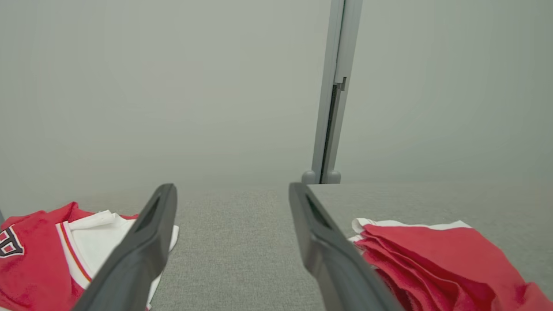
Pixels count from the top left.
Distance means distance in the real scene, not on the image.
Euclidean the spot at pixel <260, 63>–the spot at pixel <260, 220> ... 17.9 inches
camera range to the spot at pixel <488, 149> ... 35.4 inches
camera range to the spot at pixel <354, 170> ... 34.5 inches
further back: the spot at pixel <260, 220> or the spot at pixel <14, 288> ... the spot at pixel <260, 220>
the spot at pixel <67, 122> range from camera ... 27.1 inches
